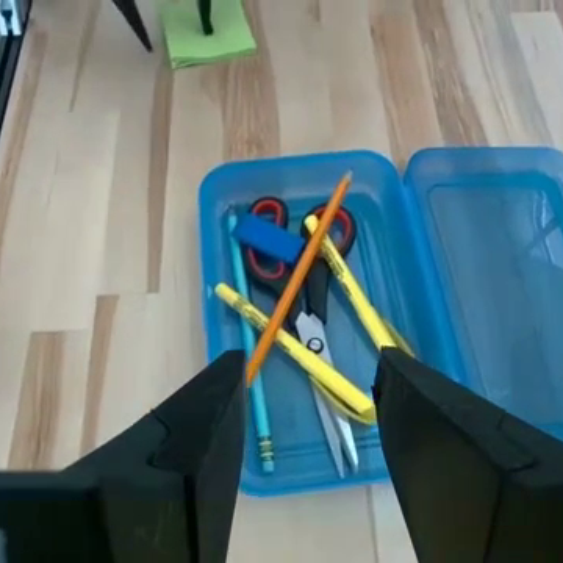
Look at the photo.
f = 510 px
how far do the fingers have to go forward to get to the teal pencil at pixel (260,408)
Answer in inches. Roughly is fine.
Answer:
roughly 7 in
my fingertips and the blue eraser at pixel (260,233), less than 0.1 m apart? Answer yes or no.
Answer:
no
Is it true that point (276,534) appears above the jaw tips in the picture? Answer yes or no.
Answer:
no
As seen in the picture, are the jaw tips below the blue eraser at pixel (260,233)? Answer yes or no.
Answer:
yes
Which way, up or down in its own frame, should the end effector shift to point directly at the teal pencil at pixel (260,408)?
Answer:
down
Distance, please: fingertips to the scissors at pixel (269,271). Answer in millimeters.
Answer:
roughly 241 mm
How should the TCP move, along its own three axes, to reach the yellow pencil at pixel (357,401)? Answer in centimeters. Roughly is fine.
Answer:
right by 4 cm, down by 12 cm, forward by 16 cm
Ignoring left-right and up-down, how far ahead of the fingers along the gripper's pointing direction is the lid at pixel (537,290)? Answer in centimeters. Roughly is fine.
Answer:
roughly 23 cm
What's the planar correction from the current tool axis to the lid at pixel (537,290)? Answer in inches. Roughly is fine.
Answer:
right by 7 in, down by 3 in
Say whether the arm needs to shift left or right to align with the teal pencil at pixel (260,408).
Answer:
left
